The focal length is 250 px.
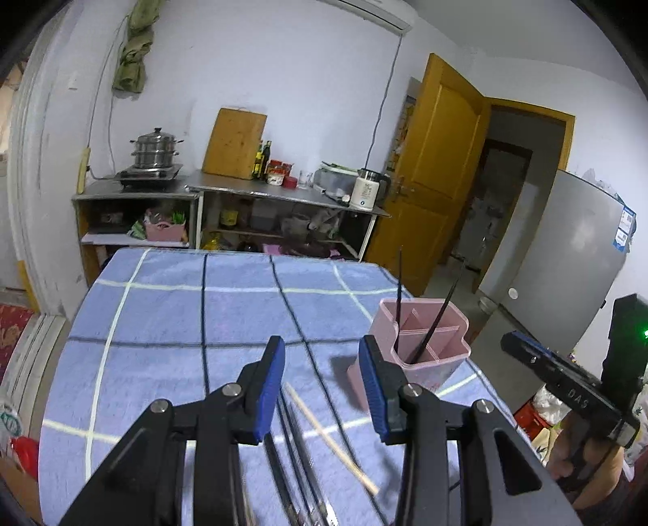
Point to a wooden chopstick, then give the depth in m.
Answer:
(328,437), 0.270 m

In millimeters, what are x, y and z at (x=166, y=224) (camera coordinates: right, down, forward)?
(-769, -268, 1057)

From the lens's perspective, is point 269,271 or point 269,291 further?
point 269,271

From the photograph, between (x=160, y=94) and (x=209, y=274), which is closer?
(x=209, y=274)

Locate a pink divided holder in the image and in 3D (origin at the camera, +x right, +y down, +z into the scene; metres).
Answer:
(429, 348), at (0.155, 0.100, 0.318)

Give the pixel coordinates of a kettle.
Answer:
(367, 188)

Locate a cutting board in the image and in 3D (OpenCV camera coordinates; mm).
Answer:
(235,144), at (-526, -829, 1321)

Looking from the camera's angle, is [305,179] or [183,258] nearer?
[183,258]

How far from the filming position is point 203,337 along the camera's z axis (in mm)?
355

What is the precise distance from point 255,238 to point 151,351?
1.410m

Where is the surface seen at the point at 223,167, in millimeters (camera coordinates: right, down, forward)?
(-607, -690, 1368)

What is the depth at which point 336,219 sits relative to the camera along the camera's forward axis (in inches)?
66.92

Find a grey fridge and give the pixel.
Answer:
(567, 275)

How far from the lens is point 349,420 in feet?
0.985

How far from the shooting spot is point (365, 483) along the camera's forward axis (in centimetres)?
21.8

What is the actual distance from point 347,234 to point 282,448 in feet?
5.481

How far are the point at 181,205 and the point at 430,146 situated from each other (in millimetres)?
1595

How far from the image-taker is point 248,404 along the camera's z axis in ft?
0.242

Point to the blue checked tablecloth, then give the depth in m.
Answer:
[195, 324], 0.373 m

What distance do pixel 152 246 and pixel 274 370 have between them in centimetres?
129.5

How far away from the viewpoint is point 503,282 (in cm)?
244.2

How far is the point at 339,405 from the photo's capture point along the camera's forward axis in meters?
0.319

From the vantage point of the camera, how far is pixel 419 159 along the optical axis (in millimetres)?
1459
